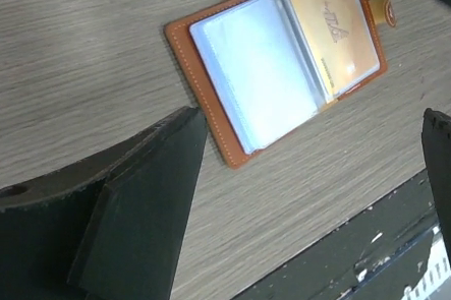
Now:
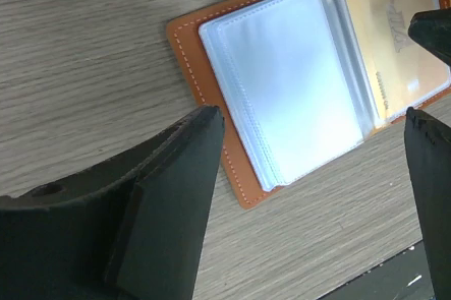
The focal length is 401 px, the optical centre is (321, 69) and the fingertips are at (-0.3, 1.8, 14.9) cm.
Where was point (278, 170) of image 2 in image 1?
[255, 137]
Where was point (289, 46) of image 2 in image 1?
[256, 41]
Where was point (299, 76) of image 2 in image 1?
[266, 63]
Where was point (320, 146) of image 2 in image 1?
[285, 117]
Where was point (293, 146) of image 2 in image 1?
[266, 118]
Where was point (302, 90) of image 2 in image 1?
[268, 74]
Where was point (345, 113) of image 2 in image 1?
[301, 91]
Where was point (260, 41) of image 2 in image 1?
[234, 37]
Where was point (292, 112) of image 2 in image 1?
[263, 91]
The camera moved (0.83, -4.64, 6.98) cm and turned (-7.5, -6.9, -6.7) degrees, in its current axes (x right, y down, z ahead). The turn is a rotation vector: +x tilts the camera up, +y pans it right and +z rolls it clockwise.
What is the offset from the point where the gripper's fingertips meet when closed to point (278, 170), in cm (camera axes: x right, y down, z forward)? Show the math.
Same point in image 1: (255, 137)
Lens distortion: small
With the camera's turn undone = (255, 137) rotated by (7.5, 6.9, 6.7) degrees = (300, 78)
Shift in y = 78 − 170 = -92 px
Pixels from centre = 78 − 69 = 9 px
Depth = (focal length × move down − pixels from centre × move ahead) ÷ shift = (401 × (-4.64) − 9 × 6.98) ÷ (-92) = (-1860.64 − 62.82) ÷ (-92) = -1923.46 ÷ (-92) = 20.9 cm
Right of the camera = (x − centre x) × depth ÷ focal length = (278 − 321) × 20.9 ÷ 401 = -2.2 cm
Down from the camera = (y − centre y) × depth ÷ focal length = (170 − 69) × 20.9 ÷ 401 = 5.3 cm
From the fingertips = (right, down, depth) − fingertips = (-2.2, 5.3, 20.9) − (-0.3, 1.8, 14.9) = (-1.9, 3.5, 6.0) cm
Between the fingers? no
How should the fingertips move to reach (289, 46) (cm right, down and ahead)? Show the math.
Same point in image 1: (256, 41)
Lens distortion: small
With the camera's turn undone = (256, 41) rotated by (7.5, 6.9, 6.7) degrees = (311, -17)
Shift in y = -17 − 46 = -63 px
Pixels from centre = -17 − 69 = -86 px
Depth = (focal length × move down − pixels from centre × move ahead) ÷ shift = (401 × (-4.64) − (-86) × 6.98) ÷ (-63) = (-1860.64 − (-600.28)) ÷ (-63) = -1260.36 ÷ (-63) = 20.0 cm
Right of the camera = (x − centre x) × depth ÷ focal length = (289 − 321) × 20.0 ÷ 401 = -1.6 cm
Down from the camera = (y − centre y) × depth ÷ focal length = (46 − 69) × 20.0 ÷ 401 = -1.1 cm
From the fingertips = (right, down, depth) − fingertips = (-1.6, -1.1, 20.0) − (-0.3, 1.8, 14.9) = (-1.3, -2.9, 5.1) cm
Between the fingers? no
